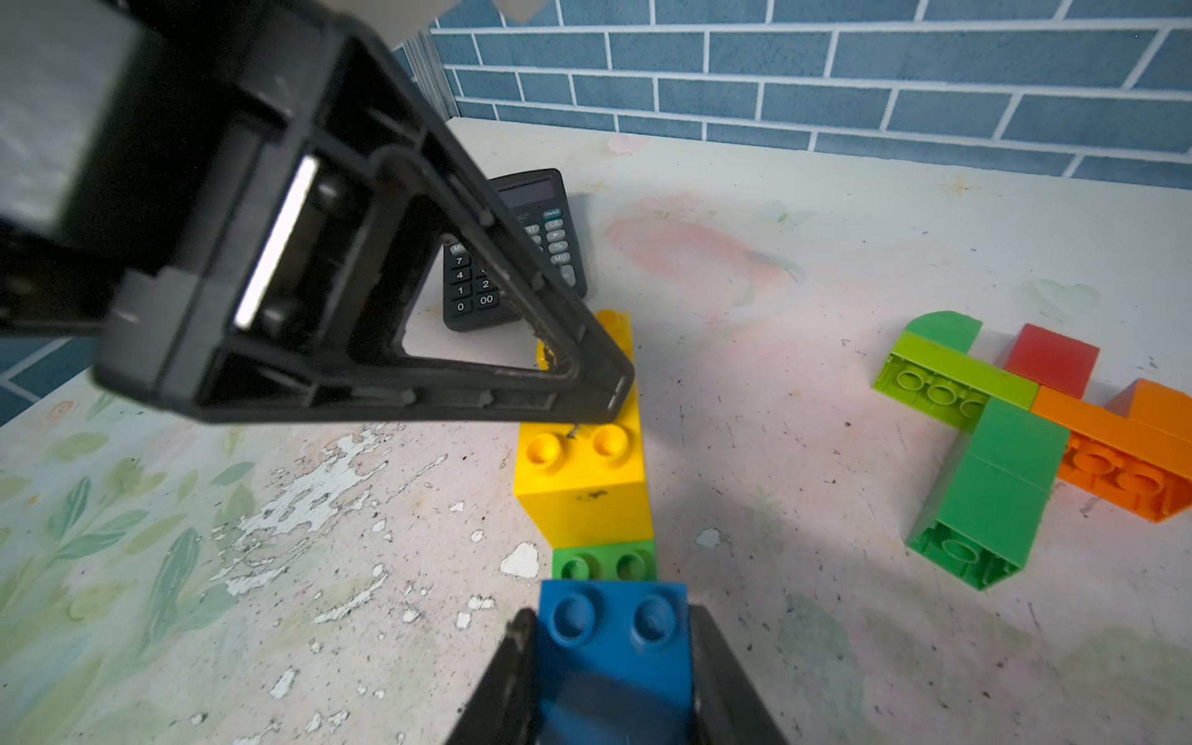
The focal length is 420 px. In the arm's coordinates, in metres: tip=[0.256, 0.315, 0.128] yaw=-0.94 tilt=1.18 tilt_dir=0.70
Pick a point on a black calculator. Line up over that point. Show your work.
Black calculator: at (555, 234)
Spot straight below the gripper: (605, 625)
Offset right in the picture ≈ -0.061 m
Offset up in the picture ≈ 0.317 m
Picture right, in the arm's axes = (cos(yaw), sin(yaw)) = (cos(-0.94), sin(-0.94)) = (0.590, -0.808)
Picture up, in the arm's axes = (-sin(yaw), cos(yaw)) = (0.808, 0.590)
Move = offset right × picture right + offset up × picture up = -0.061 × (0.590, -0.808) + 0.317 × (0.808, 0.590) = (0.220, 0.236) m
Target = tip + move = (0.256, 0.315) + (0.220, 0.236) = (0.476, 0.551) m
Distance to move = √(0.220² + 0.236²) = 0.323 m
Lined up to begin with (within 0.02 m)? 0.323 ≥ 0.02, so no
